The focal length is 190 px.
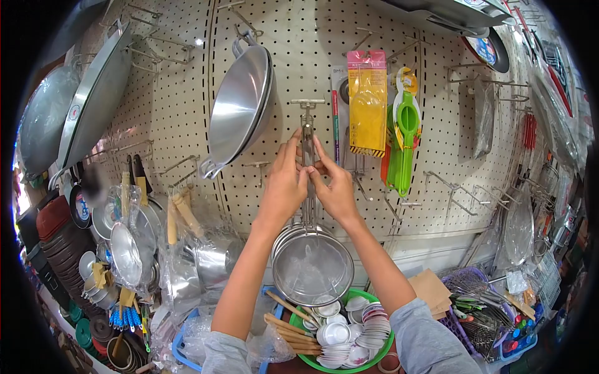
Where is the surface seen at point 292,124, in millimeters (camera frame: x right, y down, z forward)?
(-34, -145, 421)

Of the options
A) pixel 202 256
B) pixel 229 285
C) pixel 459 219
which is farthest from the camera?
pixel 459 219

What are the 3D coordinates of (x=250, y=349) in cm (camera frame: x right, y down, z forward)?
(-15.5, 43.7, 36.4)

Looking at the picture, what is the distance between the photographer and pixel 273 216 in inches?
11.08

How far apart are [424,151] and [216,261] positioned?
600 millimetres

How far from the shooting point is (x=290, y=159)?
0.30 meters

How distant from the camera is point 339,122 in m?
0.40

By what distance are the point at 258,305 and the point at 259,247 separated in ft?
1.48

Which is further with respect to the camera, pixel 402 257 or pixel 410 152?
pixel 402 257

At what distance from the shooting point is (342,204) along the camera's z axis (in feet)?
1.07

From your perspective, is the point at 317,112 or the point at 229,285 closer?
the point at 229,285

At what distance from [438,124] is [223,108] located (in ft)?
1.74

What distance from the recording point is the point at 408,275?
0.70 metres

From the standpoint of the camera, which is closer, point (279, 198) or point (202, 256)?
point (279, 198)

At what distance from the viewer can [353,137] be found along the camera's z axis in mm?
322

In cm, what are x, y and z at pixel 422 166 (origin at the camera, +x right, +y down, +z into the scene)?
(31.5, -5.8, 45.3)

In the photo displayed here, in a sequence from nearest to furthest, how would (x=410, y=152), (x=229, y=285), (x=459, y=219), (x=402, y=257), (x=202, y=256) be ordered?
(x=229, y=285) → (x=410, y=152) → (x=202, y=256) → (x=459, y=219) → (x=402, y=257)

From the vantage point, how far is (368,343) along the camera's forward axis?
1.319 feet

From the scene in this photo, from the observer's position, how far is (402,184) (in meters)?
0.33

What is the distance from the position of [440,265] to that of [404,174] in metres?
0.70

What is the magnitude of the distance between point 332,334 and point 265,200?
0.45 metres

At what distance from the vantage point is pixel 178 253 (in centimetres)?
38.5

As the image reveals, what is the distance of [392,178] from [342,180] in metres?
0.11
